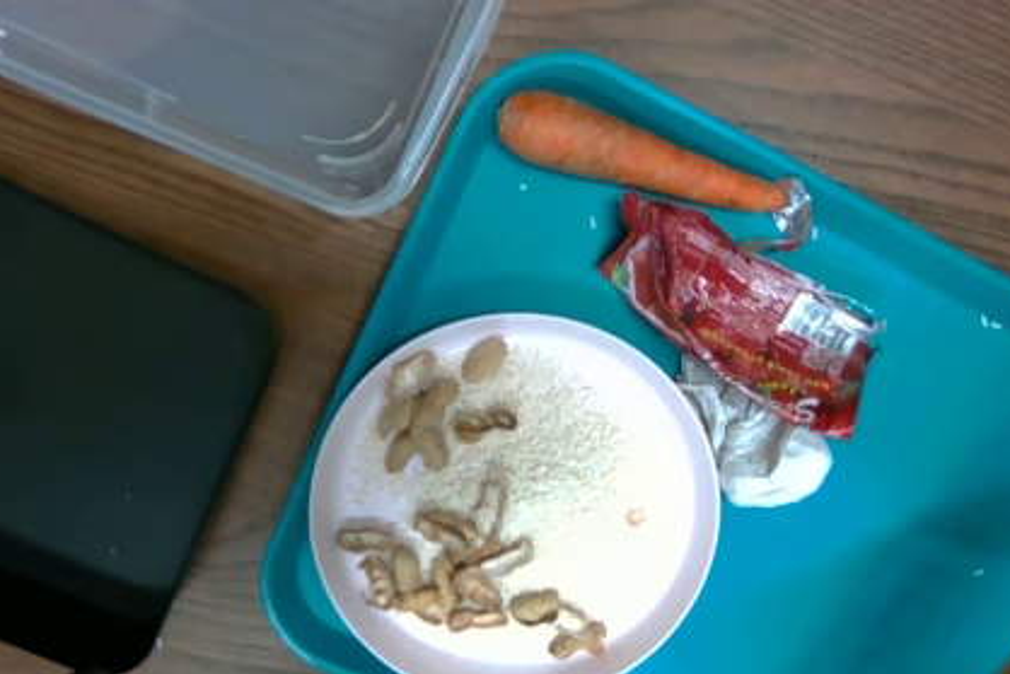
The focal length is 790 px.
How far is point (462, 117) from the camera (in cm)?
32.5
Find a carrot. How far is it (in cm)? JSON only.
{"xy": [566, 136], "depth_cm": 31.8}
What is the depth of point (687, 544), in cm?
37.2
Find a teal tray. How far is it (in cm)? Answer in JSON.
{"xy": [883, 583], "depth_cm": 39.4}
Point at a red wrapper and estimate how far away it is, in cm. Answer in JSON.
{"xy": [745, 312], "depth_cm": 34.6}
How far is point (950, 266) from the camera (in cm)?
35.2
